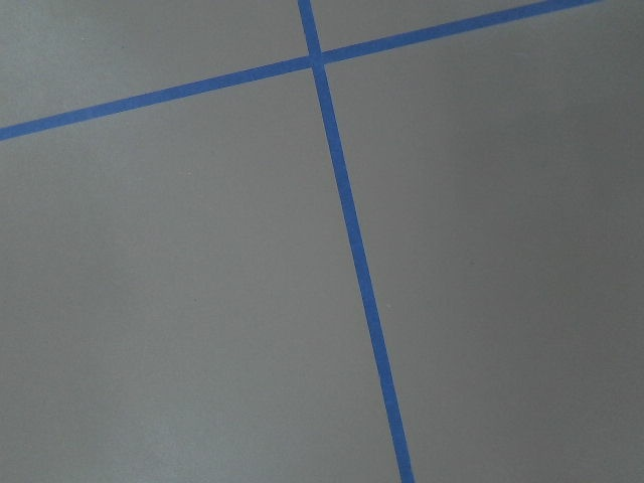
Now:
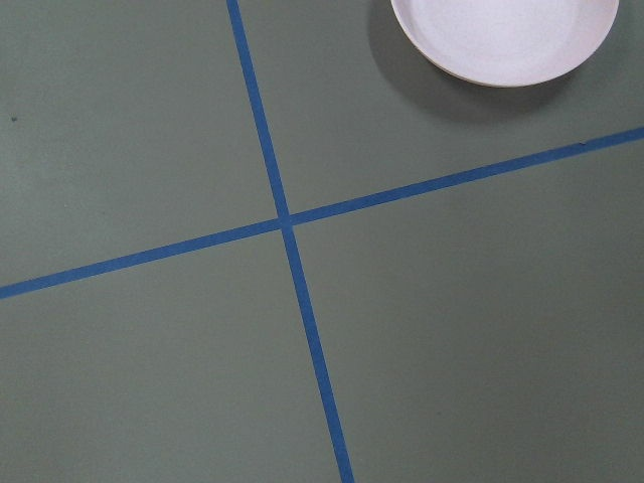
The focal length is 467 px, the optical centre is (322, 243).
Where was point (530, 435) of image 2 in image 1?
[566, 289]
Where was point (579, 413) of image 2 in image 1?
[619, 268]
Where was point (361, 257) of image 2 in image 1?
[397, 100]
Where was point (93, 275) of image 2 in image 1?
[112, 113]
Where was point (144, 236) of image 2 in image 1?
[165, 73]
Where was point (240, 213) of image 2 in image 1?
[268, 50]
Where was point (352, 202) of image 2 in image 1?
[390, 40]
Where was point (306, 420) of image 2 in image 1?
[333, 267]
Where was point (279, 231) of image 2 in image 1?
[309, 70]
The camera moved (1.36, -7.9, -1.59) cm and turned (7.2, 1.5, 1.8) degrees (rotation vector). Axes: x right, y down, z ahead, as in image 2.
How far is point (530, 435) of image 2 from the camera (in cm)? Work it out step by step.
In image 1: (566, 289)
Lens distortion: small
Corrected for the turn = (566, 289) rotated by (-7.2, -1.5, -1.8) degrees = (557, 341)
Shift in y = 341 - 435 = -94 px
Pixels from centre = 341 - 243 = 98 px
Depth = (focal length * move down - pixels from centre * move ahead) / shift = (467 * (-7.9) - 98 * (-1.59)) / (-94) = (-3689.3 - (-155.82)) / (-94) = -3533.48 / (-94) = 37.6 cm
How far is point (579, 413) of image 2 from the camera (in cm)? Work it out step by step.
In image 1: (619, 268)
Lens distortion: small
Corrected for the turn = (619, 268) rotated by (-7.2, -1.5, -1.8) degrees = (607, 317)
Shift in y = 317 - 413 = -96 px
Pixels from centre = 317 - 243 = 74 px
Depth = (focal length * move down - pixels from centre * move ahead) / shift = (467 * (-7.9) - 74 * (-1.59)) / (-96) = (-3689.3 - (-117.66)) / (-96) = -3571.64 / (-96) = 37.2 cm
